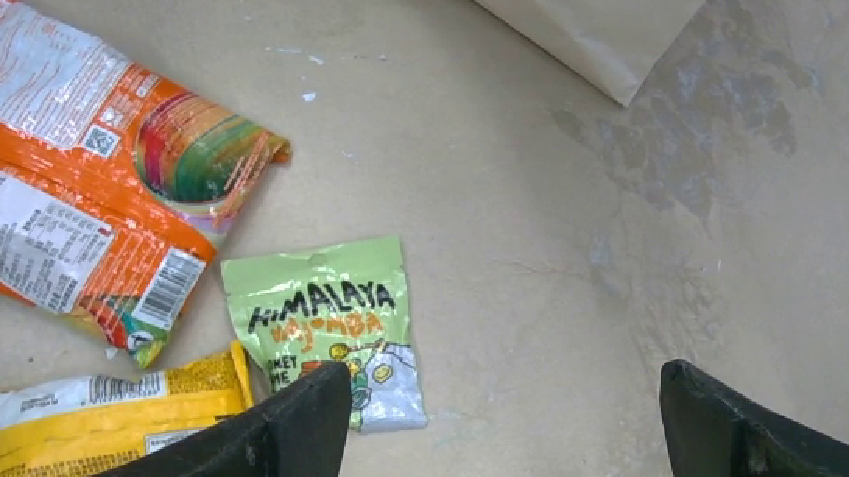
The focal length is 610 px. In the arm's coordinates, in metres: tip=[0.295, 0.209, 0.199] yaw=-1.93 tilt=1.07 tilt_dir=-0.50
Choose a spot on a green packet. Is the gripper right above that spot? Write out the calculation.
Green packet: at (309, 307)
Spot straight below the gripper: (418, 389)
Gap right in the image ≈ -0.057 m
Gap up in the image ≈ 0.041 m
Image right, in the arm's axes = (cos(yaw), sin(yaw)) = (cos(-1.93), sin(-1.93)) = (-0.352, -0.936)
Image up, in the arm's axes = (-sin(yaw), cos(yaw)) = (0.936, -0.352)
Move = gap right * image right + gap up * image up = -0.057 * (-0.352, -0.936) + 0.041 * (0.936, -0.352) = (0.058, 0.039) m
Target = tip + move = (0.295, 0.209) + (0.058, 0.039) = (0.353, 0.248) m
Length of the move = sqrt(0.058^2 + 0.039^2) = 0.070 m
Lined up (within 0.02 m)? 0.070 >= 0.02, so no
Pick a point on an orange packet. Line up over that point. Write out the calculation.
Orange packet: at (130, 175)
Spot straight below the gripper: (418, 389)
Gap right in the image ≈ -0.135 m
Gap up in the image ≈ 0.093 m
Image right, in the arm's axes = (cos(yaw), sin(yaw)) = (cos(-1.93), sin(-1.93)) = (-0.352, -0.936)
Image up, in the arm's axes = (-sin(yaw), cos(yaw)) = (0.936, -0.352)
Move = gap right * image right + gap up * image up = -0.135 * (-0.352, -0.936) + 0.093 * (0.936, -0.352) = (0.135, 0.094) m
Target = tip + move = (0.295, 0.209) + (0.135, 0.094) = (0.430, 0.303) m
Length of the move = sqrt(0.135^2 + 0.094^2) = 0.165 m
Already lined up (within 0.02 m)? 0.165 >= 0.02, so no
